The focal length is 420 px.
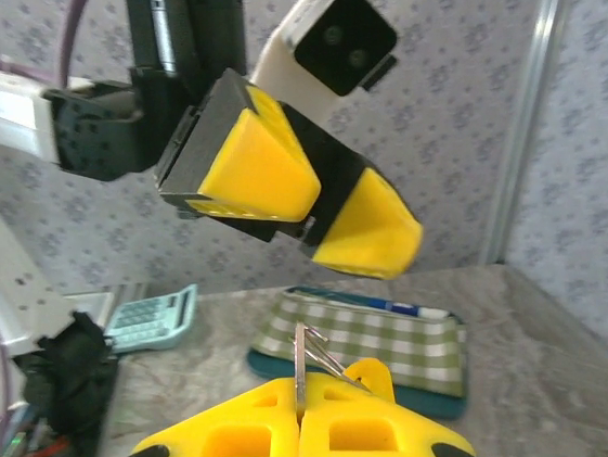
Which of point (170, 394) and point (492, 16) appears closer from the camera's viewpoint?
point (170, 394)

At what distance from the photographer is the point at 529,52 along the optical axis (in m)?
0.752

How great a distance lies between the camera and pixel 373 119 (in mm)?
753

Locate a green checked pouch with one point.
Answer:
[379, 338]

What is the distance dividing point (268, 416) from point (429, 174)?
2.629ft

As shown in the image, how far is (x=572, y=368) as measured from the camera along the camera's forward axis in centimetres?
61.0

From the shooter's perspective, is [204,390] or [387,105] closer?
[204,390]

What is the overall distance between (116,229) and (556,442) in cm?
72.8

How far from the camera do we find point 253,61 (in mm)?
661

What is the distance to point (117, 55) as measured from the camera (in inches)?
25.09

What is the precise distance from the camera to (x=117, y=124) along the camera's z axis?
0.271m

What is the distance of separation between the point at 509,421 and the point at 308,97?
50.4cm

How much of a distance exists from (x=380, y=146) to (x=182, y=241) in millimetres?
405

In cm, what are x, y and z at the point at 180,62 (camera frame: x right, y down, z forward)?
(-7.3, -9.8, 25.0)

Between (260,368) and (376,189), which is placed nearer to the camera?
(376,189)

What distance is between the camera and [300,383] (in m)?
0.080

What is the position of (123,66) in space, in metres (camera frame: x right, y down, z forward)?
(-0.278, -0.248, 0.645)

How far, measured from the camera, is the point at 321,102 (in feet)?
0.732
